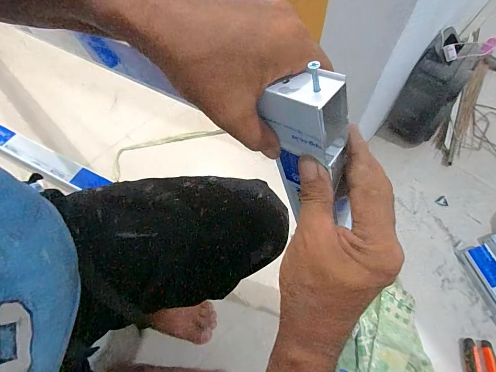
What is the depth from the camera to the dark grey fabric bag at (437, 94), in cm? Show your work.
Edge pixels: (460, 40), (402, 141)
Physical span across the view: about 33.1 cm
Span in pixels = sqrt((460 - 402)^2 + (141 - 40)^2) = 116 px
Focal length: about 300 px
Distance from the camera = focal length * physical span / span in pixels = 300 * 33.1 / 116 = 85.6 cm
